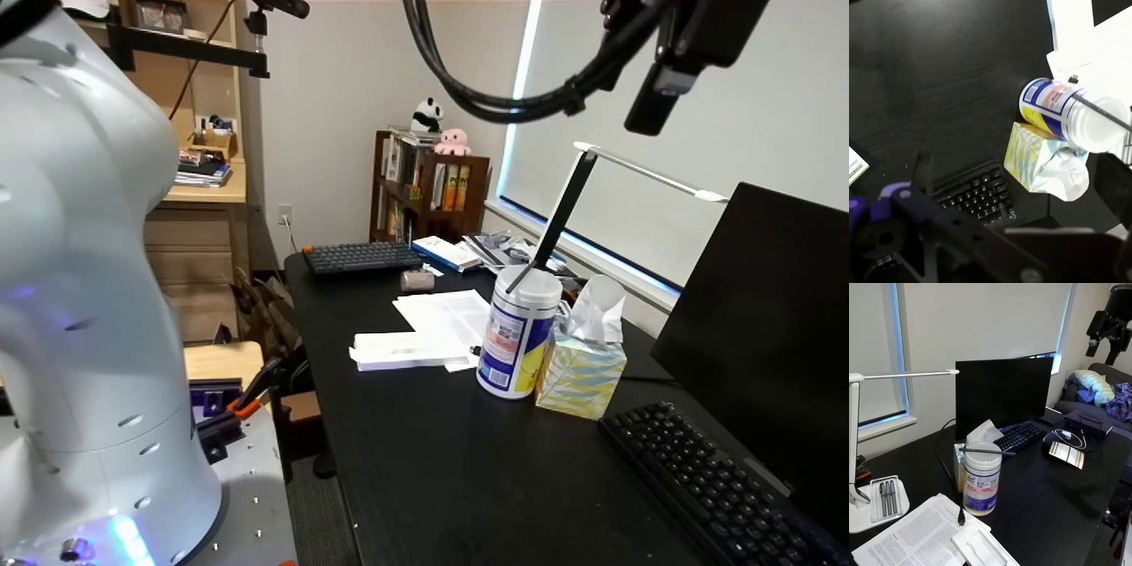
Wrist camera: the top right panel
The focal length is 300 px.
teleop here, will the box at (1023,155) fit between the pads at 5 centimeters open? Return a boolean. False
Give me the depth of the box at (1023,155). 62.9 centimeters
